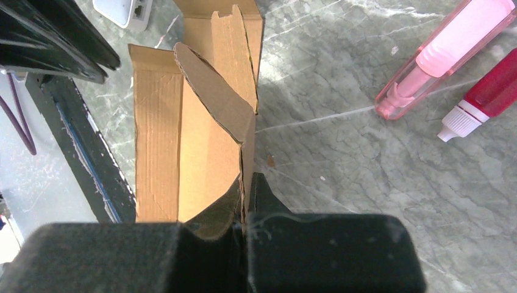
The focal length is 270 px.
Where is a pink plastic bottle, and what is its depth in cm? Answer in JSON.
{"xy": [480, 18], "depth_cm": 14.2}
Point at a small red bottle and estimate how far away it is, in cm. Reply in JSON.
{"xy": [491, 96], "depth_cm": 14.4}
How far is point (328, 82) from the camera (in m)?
0.203
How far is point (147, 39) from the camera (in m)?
0.294
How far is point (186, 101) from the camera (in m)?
0.277
